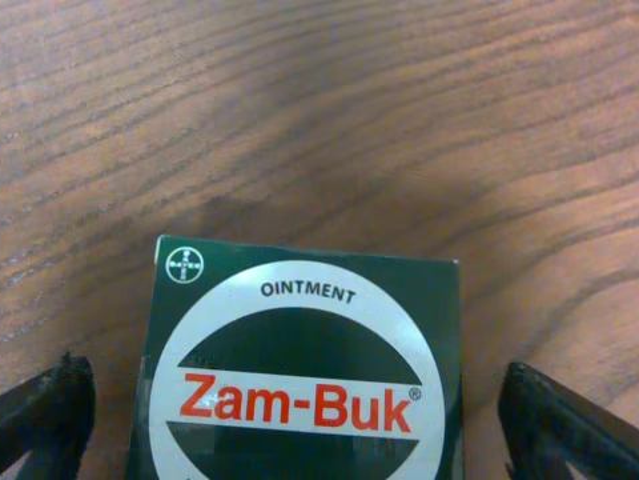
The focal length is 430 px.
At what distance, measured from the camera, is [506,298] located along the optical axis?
0.117 m

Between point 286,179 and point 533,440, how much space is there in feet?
0.274

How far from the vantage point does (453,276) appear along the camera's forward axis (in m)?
0.093

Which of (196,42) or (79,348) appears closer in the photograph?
(79,348)

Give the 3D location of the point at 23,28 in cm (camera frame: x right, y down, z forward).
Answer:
(-9.2, -6.6, 12.8)

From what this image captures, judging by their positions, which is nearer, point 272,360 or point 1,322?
point 272,360

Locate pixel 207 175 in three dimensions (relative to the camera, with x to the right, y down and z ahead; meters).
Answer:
(-0.032, -0.018, 0.119)

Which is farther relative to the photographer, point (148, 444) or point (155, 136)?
point (155, 136)

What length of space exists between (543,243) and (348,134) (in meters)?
0.063

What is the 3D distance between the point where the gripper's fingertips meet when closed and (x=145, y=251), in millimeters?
54

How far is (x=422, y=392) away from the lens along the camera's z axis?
8.4cm

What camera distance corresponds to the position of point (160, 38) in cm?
13.1

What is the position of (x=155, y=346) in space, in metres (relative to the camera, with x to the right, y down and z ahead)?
(-0.032, 0.021, 0.082)

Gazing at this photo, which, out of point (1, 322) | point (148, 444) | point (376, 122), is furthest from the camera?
point (376, 122)

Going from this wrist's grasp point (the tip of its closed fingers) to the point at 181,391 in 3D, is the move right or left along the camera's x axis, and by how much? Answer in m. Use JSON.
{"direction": "left", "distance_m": 0.021}

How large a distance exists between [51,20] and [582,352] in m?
0.181

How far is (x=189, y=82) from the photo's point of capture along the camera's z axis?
12.7cm

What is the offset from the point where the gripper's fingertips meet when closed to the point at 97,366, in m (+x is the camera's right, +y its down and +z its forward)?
(-0.049, -0.003, 0.008)

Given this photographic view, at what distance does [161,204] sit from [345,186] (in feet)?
0.168

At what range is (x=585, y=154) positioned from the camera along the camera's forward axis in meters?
0.132

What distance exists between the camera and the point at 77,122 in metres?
0.121

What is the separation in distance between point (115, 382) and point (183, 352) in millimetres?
33

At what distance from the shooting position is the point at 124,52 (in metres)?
0.128

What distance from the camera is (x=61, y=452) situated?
0.266ft

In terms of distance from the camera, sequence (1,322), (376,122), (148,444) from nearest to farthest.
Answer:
(148,444)
(1,322)
(376,122)

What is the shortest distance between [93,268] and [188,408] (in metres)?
0.052

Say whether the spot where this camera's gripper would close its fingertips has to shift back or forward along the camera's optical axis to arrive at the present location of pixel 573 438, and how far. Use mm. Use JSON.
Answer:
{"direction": "back", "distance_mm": 21}
